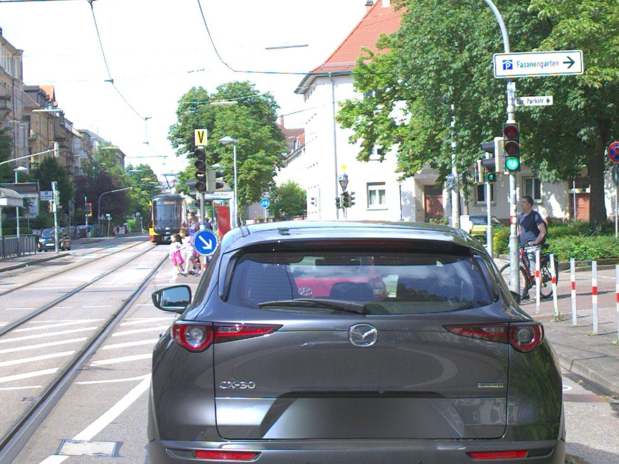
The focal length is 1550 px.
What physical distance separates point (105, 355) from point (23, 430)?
6.17 meters

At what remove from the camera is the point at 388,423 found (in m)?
6.16

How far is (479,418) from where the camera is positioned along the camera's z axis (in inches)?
241

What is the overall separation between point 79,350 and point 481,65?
29.8m

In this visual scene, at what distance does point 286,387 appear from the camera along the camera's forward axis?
6091 millimetres

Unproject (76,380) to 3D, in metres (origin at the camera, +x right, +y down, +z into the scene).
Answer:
(-2.30, 1.45, 15.29)

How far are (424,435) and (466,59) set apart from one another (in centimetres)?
3955

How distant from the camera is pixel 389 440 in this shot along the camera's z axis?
6114 millimetres

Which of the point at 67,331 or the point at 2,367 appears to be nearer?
the point at 2,367

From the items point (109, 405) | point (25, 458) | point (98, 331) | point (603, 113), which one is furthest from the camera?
point (603, 113)

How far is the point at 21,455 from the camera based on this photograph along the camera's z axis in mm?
10271

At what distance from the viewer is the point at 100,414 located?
481 inches

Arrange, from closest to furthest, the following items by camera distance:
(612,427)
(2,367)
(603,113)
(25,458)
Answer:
(25,458) → (612,427) → (2,367) → (603,113)

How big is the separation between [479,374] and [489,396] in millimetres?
112

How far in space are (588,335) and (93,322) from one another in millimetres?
8046

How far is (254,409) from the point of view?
6.14 meters

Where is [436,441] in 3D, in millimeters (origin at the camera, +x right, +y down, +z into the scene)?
(519, 850, 6305)

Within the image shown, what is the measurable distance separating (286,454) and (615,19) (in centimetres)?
2795

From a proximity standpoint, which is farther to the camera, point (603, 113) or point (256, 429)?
point (603, 113)

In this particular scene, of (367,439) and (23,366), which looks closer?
(367,439)

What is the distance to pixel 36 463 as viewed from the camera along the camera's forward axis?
979 centimetres

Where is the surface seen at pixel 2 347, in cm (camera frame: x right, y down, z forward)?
(-378, 141, 1905)

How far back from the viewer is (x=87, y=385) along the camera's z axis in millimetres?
14309
